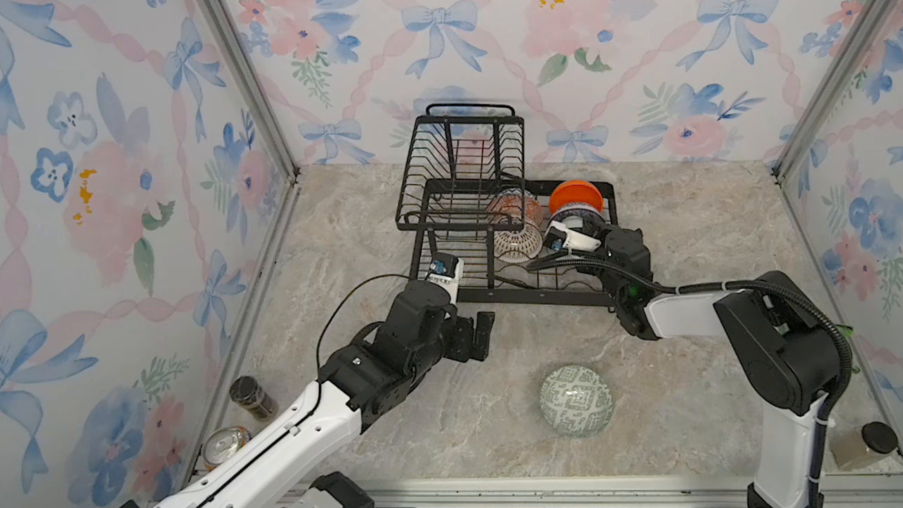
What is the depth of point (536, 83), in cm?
109.1
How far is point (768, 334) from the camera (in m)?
0.543
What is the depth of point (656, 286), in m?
0.819
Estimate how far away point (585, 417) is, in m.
0.854
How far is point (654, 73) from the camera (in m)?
1.072
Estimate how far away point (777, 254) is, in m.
1.087
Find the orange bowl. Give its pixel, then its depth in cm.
(571, 192), 107.3 cm
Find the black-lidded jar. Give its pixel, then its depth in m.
(857, 447), 0.763 m
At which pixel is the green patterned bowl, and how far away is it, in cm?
(576, 401), 87.3 cm
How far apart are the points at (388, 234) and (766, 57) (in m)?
0.863
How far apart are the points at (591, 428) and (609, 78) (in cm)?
68.7
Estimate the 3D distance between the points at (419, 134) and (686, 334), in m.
0.582
